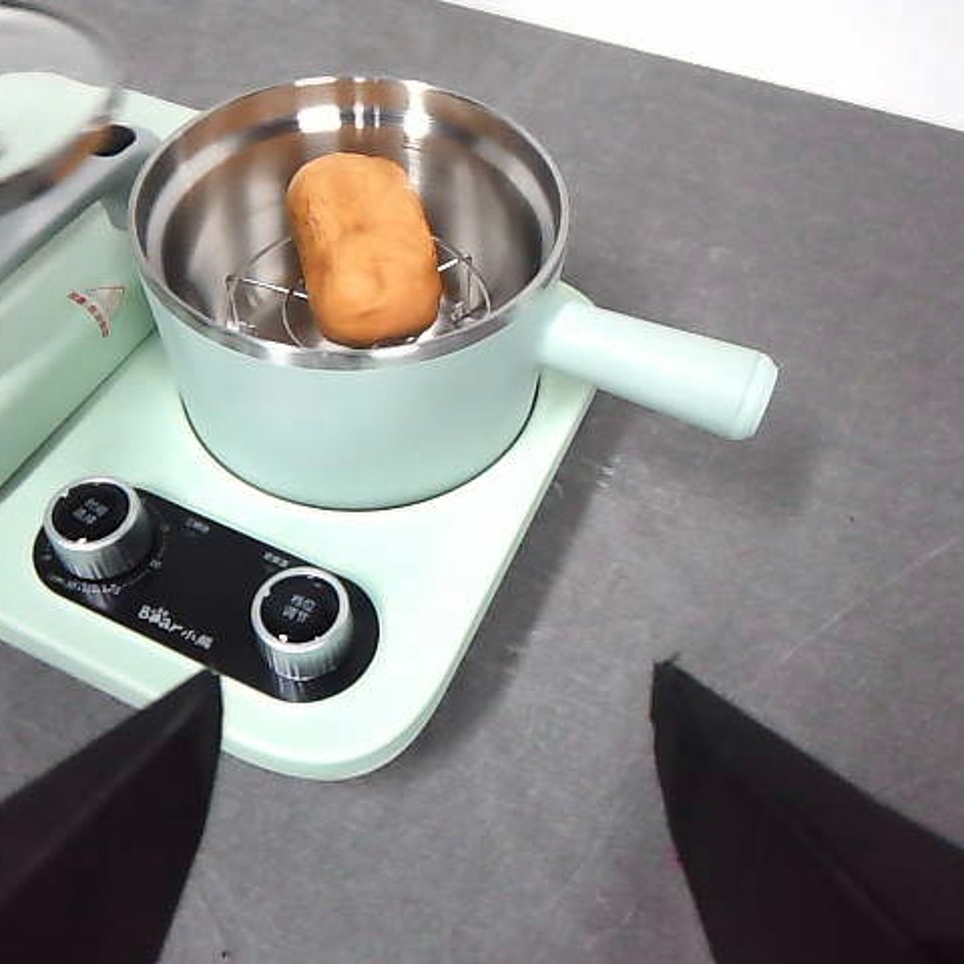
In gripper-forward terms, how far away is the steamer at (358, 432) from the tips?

Approx. 19.3 centimeters.

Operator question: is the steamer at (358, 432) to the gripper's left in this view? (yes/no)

Yes.

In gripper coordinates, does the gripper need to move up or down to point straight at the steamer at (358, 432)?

Down.

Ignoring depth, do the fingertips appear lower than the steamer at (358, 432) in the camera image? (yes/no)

Yes.

